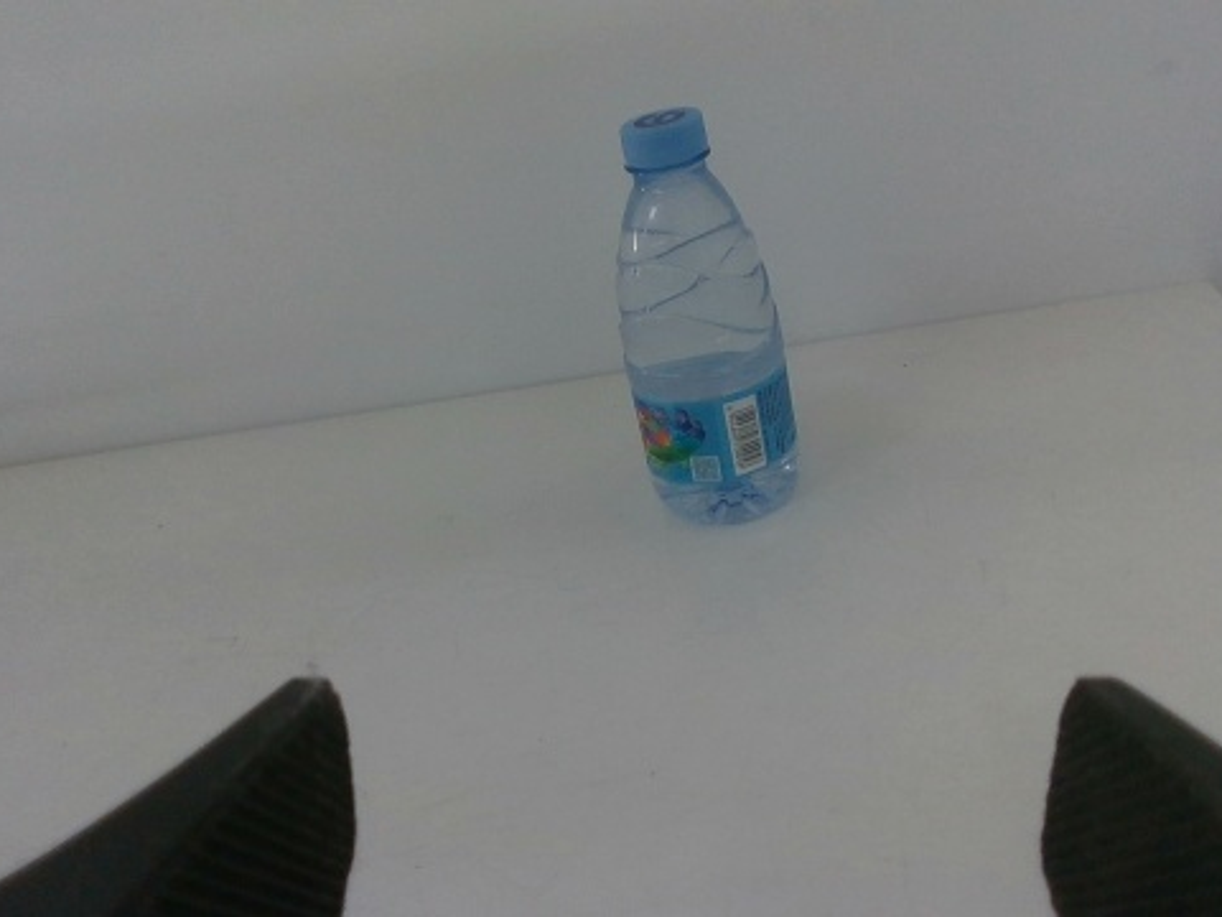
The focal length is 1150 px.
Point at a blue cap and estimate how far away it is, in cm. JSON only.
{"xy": [665, 136], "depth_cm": 42.7}
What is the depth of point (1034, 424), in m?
0.51
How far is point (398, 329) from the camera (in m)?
0.65
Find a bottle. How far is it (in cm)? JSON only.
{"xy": [703, 347], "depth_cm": 45.4}
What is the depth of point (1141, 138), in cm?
57.4
